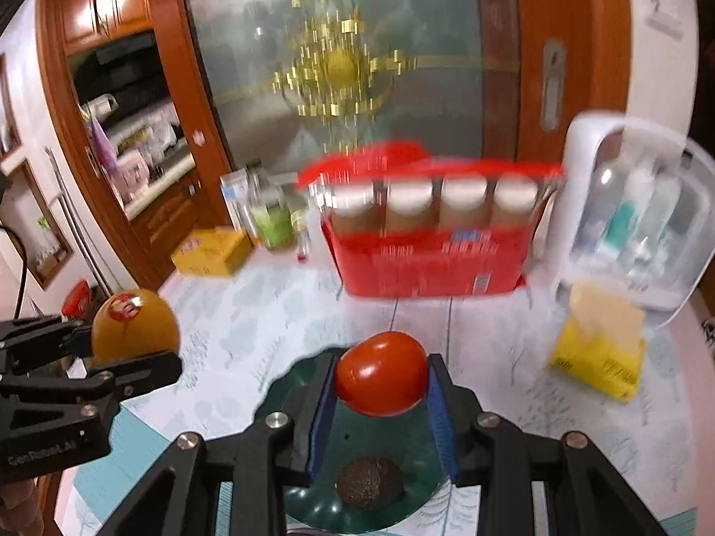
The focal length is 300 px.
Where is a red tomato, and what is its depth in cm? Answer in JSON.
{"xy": [382, 372], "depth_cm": 10.6}
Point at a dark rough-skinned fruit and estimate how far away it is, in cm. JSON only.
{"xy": [370, 481], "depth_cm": 24.1}
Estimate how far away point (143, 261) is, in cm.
106.1
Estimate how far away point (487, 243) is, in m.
0.367
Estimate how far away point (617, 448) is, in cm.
25.2
